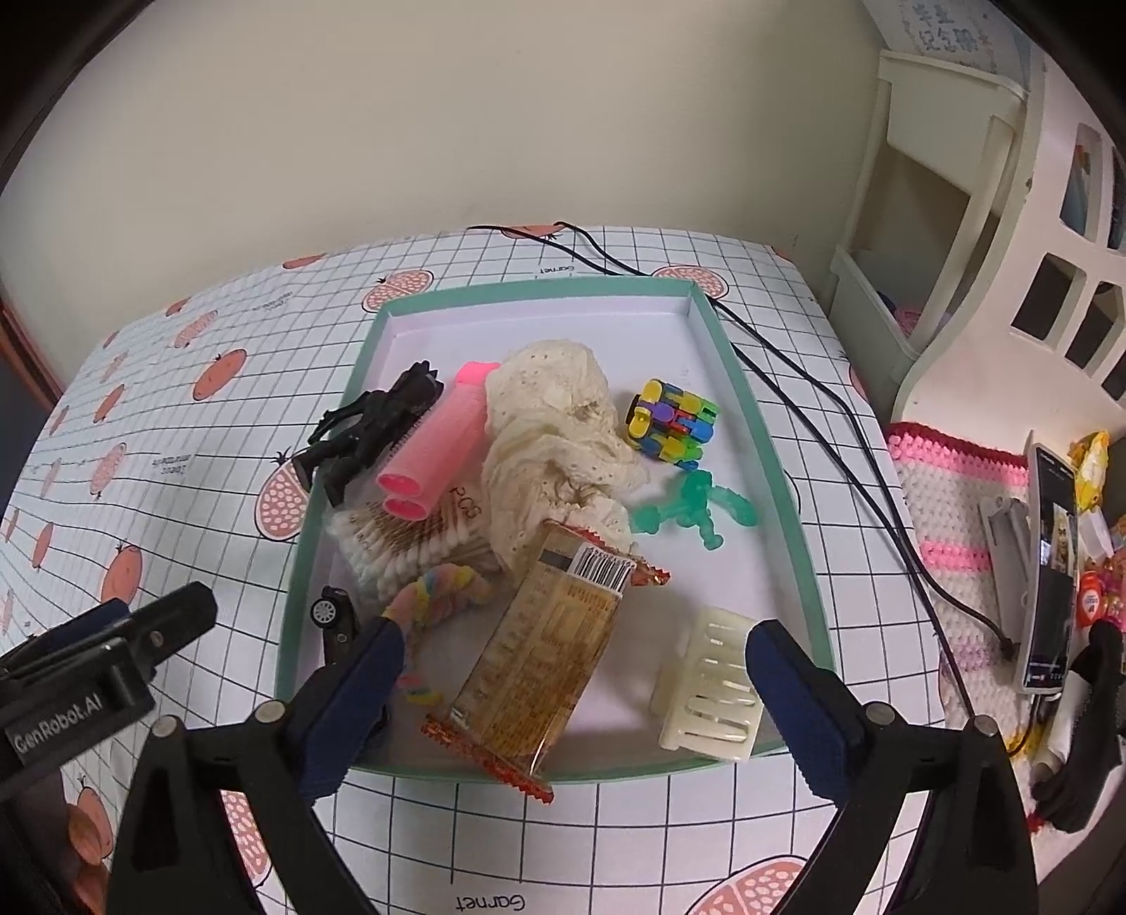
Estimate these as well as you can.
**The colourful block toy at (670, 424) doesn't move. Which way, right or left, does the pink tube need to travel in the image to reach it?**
right

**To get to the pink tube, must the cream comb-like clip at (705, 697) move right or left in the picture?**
left

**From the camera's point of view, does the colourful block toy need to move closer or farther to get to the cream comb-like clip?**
closer

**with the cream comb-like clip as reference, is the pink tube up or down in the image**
up

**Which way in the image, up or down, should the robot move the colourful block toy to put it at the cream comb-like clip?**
down

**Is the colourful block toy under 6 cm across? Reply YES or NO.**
YES

